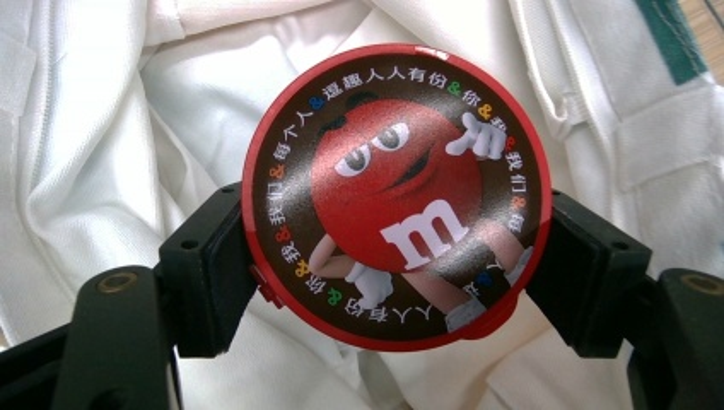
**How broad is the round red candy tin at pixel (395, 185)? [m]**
0.068 m

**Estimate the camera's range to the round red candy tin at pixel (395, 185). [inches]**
3.2 in

